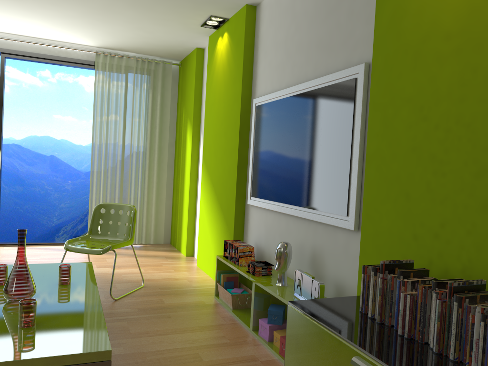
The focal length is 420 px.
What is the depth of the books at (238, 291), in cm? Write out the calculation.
Edges: (227, 291), (246, 290)
Actual span ≈ 15.1 cm
Span in the image = √((246 − 227)² + (291 − 290)²) = 19 px
Depth = focal length × actual span / span in the image = 420 × 15.1 / 19 = 333.8 cm
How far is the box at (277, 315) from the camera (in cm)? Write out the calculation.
Edges: (276, 304), (276, 324)
Actual span ≈ 14.0 cm
Span in the image = 324 − 304 = 20 px
Depth = focal length × actual span / span in the image = 420 × 14.0 / 20 = 294.0 cm
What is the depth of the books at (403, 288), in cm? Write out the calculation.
Edges: (429, 270), (394, 328)
Actual span ≈ 26.0 cm
Span in the image = √((429 − 394)² + (328 − 270)²) = 68 px
Depth = focal length × actual span / span in the image = 420 × 26.0 / 68 = 160.6 cm
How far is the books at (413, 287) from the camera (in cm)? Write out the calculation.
Edges: (433, 277), (398, 334)
Actual span ≈ 25.1 cm
Span in the image = √((433 − 398)² + (334 − 277)²) = 67 px
Depth = focal length × actual span / span in the image = 420 × 25.1 / 67 = 157.3 cm
